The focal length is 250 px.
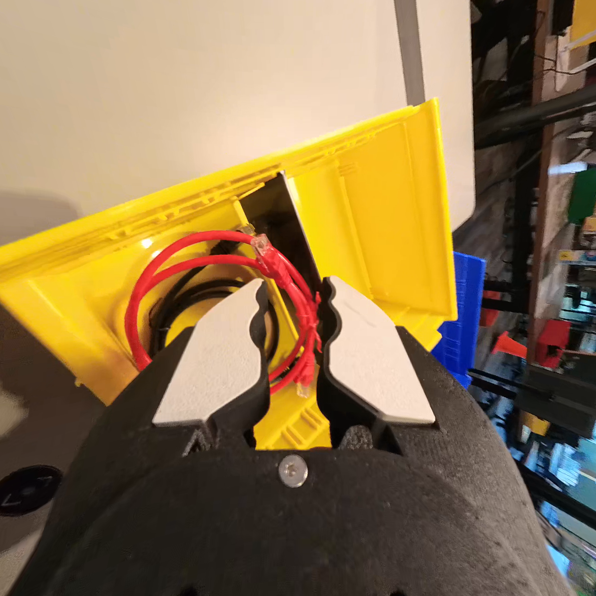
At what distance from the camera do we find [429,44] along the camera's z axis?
329 millimetres

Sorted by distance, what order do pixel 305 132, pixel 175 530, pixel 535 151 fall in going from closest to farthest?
pixel 175 530 < pixel 305 132 < pixel 535 151

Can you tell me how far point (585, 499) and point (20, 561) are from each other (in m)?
7.200

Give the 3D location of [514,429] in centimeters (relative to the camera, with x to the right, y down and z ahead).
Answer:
(279.2, 169.3, 322.0)

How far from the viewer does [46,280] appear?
13.0 centimetres

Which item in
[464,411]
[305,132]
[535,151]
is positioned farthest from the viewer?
[535,151]

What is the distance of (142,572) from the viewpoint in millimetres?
38

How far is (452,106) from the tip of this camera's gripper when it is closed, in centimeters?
44.7

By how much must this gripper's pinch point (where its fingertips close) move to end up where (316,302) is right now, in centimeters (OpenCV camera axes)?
(1.5, 1.2, 4.0)

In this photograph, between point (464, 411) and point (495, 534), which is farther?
point (464, 411)

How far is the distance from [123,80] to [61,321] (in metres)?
0.157

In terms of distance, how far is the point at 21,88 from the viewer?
13.8 cm

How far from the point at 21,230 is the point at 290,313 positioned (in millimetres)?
190

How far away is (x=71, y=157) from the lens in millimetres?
154

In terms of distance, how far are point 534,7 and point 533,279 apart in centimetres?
119.0

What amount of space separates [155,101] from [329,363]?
21.3cm

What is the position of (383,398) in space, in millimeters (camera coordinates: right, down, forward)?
(23, 27, 68)

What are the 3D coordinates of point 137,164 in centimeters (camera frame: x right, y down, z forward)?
(-11.1, -9.2, 17.4)

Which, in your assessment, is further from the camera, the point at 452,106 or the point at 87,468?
the point at 452,106

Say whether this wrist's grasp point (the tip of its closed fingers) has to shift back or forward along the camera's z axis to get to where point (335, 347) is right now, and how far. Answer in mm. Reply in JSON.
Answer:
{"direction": "back", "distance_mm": 60}

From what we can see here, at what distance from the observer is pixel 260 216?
197 millimetres

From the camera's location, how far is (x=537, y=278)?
140.0 centimetres

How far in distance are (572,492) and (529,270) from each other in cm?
557.4

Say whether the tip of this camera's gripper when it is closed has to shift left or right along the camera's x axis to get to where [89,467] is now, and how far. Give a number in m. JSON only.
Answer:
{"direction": "left", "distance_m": 0.044}

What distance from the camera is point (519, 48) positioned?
1.044 m

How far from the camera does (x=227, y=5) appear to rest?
0.617 ft

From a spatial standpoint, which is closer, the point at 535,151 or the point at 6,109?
the point at 6,109
